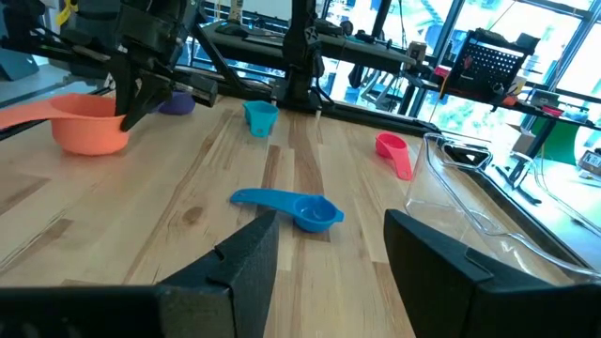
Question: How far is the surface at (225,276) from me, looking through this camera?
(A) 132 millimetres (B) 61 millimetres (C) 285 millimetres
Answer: (B) 61 millimetres

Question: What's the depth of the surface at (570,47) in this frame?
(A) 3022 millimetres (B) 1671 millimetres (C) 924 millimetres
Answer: (A) 3022 millimetres

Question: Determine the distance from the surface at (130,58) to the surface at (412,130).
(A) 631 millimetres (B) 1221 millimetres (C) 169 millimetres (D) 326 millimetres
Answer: (A) 631 millimetres

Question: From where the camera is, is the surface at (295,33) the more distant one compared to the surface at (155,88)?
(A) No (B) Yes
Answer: (B) Yes

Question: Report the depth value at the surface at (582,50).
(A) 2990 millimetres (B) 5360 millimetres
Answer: (A) 2990 millimetres

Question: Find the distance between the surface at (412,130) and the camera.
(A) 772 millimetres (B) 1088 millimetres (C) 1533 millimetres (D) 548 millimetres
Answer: (A) 772 millimetres

